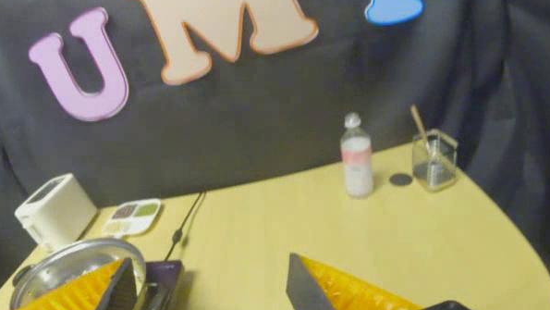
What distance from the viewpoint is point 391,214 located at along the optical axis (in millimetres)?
543

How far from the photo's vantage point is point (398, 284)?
1.267 ft

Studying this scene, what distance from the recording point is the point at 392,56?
632mm

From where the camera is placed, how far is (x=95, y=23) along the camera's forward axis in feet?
1.776

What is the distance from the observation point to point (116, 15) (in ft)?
1.770

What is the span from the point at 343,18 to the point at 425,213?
48.3 centimetres

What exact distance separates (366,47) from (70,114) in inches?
30.10

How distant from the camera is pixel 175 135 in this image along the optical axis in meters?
0.700

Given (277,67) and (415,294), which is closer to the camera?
(415,294)

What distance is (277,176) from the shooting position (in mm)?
774

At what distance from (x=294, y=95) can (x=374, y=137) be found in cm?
24.8

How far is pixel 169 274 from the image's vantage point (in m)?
0.428

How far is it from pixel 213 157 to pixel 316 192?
10.86 inches

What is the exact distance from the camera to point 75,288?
9.3cm

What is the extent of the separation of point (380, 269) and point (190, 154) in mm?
535

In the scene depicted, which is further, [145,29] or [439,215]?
[145,29]

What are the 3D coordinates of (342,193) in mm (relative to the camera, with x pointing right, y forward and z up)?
(152, 644, -97)

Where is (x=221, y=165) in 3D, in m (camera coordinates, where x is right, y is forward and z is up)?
(-0.136, 0.748, -0.030)

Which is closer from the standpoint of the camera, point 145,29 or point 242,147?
point 145,29

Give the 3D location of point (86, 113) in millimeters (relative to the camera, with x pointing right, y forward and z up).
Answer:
(-479, 643, 120)

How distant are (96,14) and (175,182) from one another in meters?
0.542
